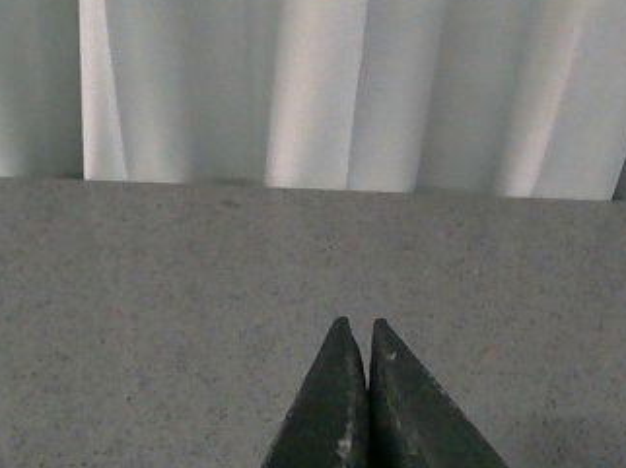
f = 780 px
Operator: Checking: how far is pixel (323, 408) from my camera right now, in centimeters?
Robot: 8.1 centimetres.
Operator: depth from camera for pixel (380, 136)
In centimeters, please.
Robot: 60.5 centimetres.
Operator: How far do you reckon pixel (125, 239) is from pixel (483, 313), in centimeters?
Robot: 25.6 centimetres.
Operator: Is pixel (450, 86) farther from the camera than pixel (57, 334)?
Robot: Yes.
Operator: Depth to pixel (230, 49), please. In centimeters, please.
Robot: 58.5 centimetres.
